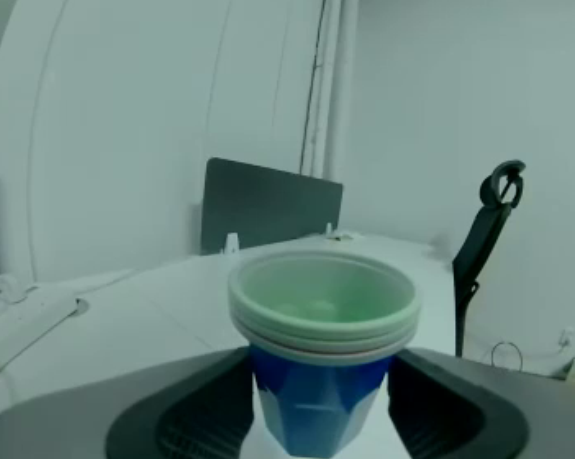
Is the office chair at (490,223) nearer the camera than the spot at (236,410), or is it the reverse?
Closer: the spot at (236,410)
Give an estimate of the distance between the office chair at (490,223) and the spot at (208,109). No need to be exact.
Approximately 89 cm.
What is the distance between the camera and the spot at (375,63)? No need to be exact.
Roughly 121 cm from the viewpoint.
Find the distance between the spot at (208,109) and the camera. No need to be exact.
Its depth is about 68 cm.
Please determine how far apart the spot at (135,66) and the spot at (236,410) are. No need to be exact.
Looks like 68 cm.
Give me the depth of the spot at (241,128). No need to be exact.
Estimated at 80 cm.
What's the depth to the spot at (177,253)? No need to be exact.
Its depth is about 68 cm.
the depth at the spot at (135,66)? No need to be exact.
About 48 cm from the camera.
